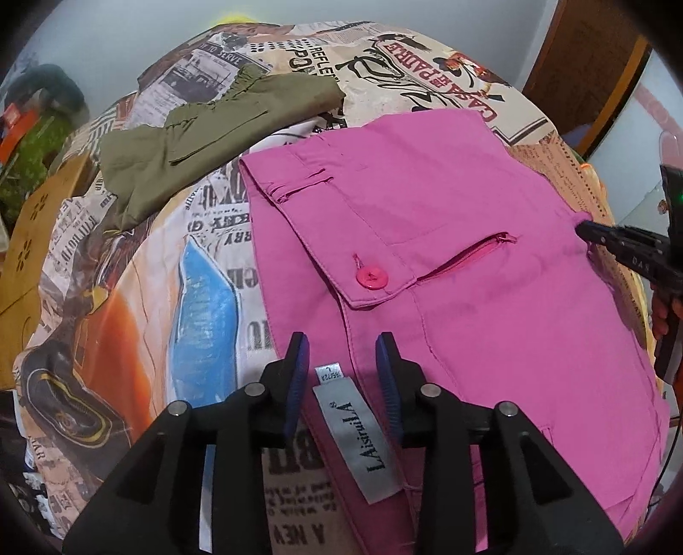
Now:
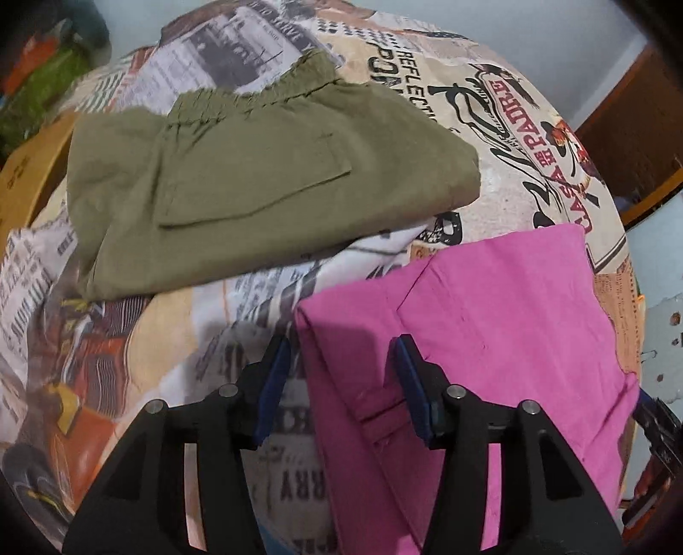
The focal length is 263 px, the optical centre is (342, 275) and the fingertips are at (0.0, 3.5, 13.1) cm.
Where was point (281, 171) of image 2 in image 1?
[232, 122]
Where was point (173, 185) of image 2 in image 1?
[176, 149]
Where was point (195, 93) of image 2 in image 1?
[179, 108]
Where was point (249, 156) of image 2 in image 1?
[216, 124]
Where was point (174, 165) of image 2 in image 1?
[174, 144]
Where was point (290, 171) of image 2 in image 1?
[237, 121]
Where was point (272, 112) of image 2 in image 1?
[227, 104]
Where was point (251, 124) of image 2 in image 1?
[216, 112]
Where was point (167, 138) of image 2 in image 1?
[168, 133]
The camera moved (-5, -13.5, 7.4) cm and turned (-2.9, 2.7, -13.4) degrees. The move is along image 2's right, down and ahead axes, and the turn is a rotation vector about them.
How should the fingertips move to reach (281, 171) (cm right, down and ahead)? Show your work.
Same point in image 1: (232, 122)
Lens distortion: too large to triangulate
Estimated depth ≈ 13.6 cm
Right of the camera ≈ -3.4 cm
Down from the camera ≈ -5.8 cm
From the fingertips = (right, down, depth) − fingertips = (-3.4, -5.8, 13.6) − (0.0, 3.5, 13.1) = (-3.4, -9.3, 0.5) cm
Would the fingertips close on that exact spot? no
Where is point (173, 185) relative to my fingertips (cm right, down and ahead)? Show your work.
Same point in image 1: (176, 149)
Lens distortion: too large to triangulate
Estimated depth ≈ 13.8 cm
Right of the camera ≈ -10.9 cm
Down from the camera ≈ -5.8 cm
From the fingertips = (right, down, depth) − fingertips = (-10.9, -5.8, 13.8) − (0.0, 3.5, 13.1) = (-10.9, -9.3, 0.7) cm
Would the fingertips close on that exact spot? no
